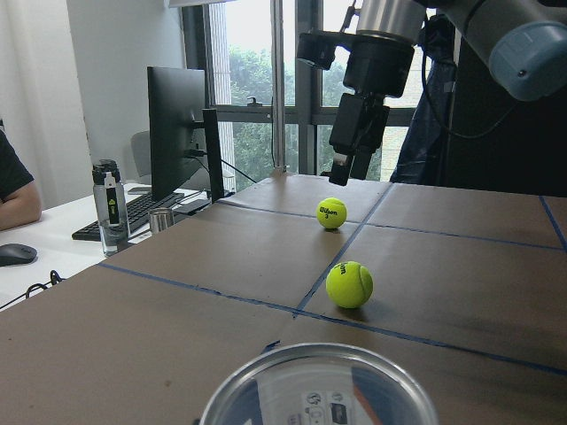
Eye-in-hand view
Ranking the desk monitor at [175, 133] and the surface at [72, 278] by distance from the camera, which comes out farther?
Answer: I'd go with the desk monitor at [175, 133].
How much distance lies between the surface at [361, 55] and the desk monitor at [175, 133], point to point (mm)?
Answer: Roughly 745mm.
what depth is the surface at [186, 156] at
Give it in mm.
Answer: Roughly 1196mm.
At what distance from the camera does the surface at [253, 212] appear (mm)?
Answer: The camera is 1048mm from the surface at [253, 212].
